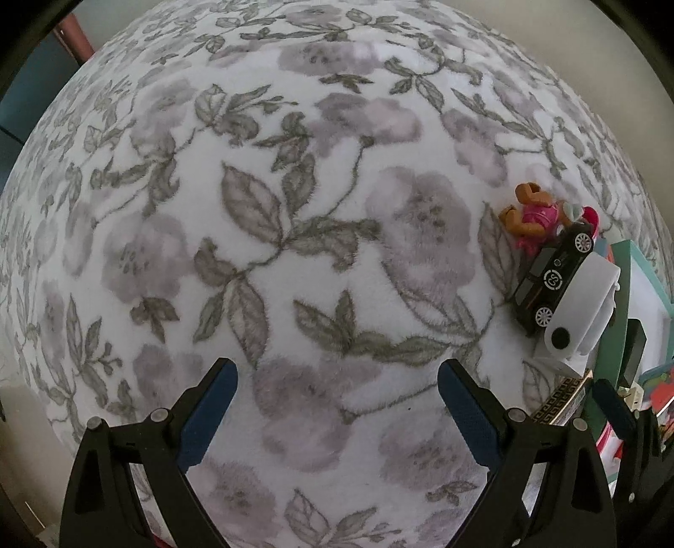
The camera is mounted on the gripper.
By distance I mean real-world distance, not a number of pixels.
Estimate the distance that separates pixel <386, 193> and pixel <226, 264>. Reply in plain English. I get 3.6in.
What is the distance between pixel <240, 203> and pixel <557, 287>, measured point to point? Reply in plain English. ~6.7in
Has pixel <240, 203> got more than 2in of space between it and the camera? Yep.
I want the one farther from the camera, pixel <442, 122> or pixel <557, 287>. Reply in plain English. Pixel <442, 122>, by depth.
